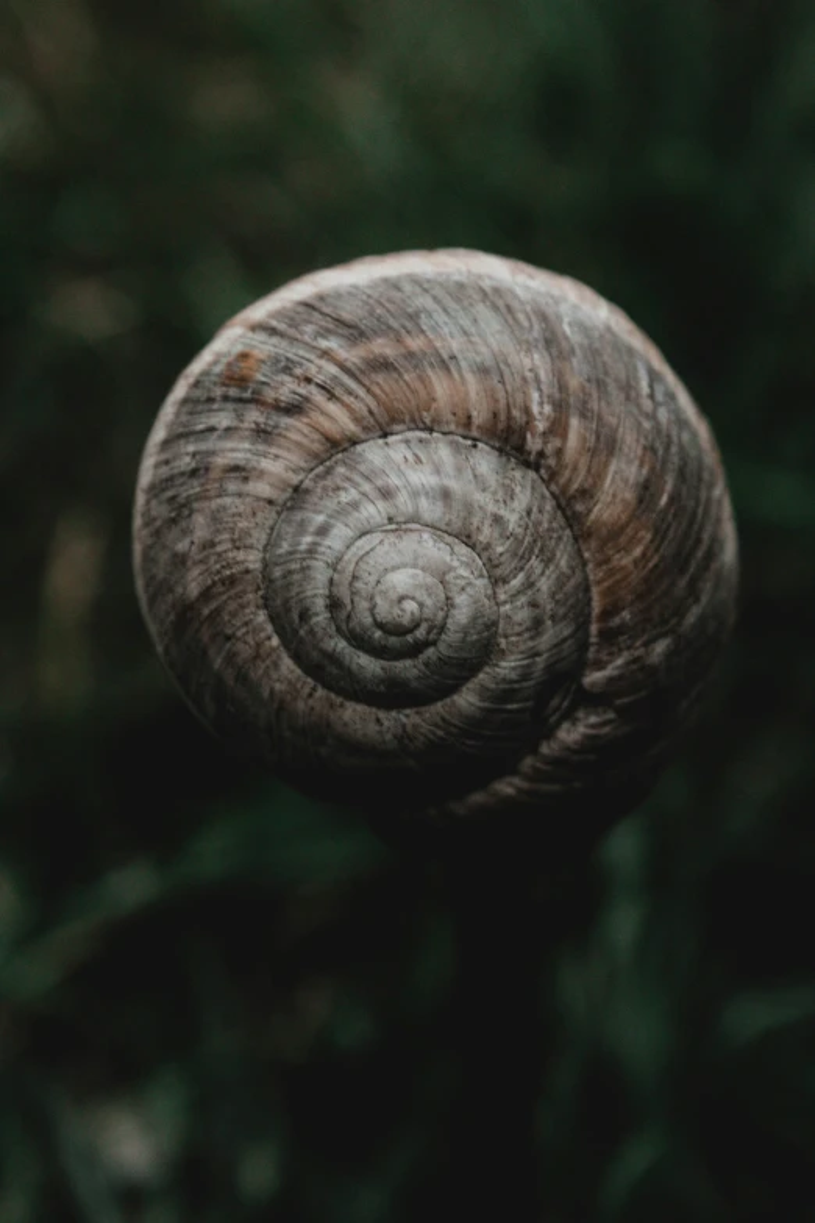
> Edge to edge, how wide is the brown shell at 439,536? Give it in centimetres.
Close to 3.8 cm.
